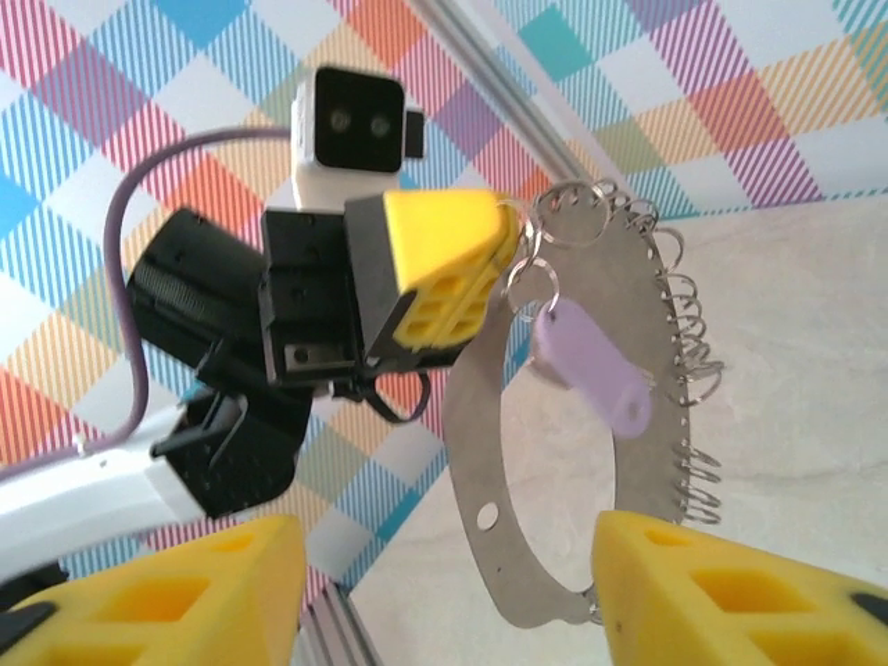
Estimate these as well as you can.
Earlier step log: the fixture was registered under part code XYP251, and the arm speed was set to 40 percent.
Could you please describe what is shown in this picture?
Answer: A black and white robotic arm with yellow gripper fingers is positioned at a flat metal plate bearing many wire rings and a purple tag, against a colourful checked backdrop, with another pair of yellow fingers in the foreground.
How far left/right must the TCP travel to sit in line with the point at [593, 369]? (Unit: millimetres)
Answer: Right by 43 millimetres.
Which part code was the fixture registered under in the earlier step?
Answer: The fixture was registered under part code XYP251.
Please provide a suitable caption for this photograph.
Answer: A robotic arm with a yellow-tipped gripper works beside a metal plate fitted with wire rings.
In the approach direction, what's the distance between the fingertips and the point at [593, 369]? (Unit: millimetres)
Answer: 70 millimetres.
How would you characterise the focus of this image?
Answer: Somewhat soft, with a blurred foreground.
